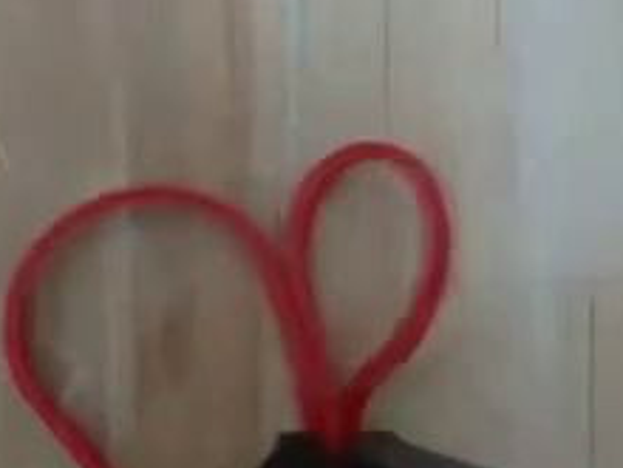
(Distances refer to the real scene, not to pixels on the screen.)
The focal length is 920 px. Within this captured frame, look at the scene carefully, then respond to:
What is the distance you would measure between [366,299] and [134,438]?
0.028 m

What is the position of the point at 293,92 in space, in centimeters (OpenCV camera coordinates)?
(-0.2, -1.4, 9.2)

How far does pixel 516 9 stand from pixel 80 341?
0.054 metres

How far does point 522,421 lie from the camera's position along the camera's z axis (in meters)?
0.097

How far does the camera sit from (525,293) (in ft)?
0.313

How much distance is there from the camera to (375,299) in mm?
94

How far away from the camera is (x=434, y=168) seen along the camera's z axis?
93 mm

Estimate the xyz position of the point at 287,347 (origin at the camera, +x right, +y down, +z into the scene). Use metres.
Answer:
(-0.003, 0.012, 0.095)

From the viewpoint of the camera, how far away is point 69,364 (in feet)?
0.305

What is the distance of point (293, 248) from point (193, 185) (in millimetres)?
12

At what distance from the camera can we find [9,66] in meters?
0.090

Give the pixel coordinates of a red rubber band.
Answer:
[176, 293]

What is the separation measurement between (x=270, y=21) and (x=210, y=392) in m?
0.038

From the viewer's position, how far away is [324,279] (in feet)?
0.308

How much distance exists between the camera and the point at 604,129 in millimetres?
94
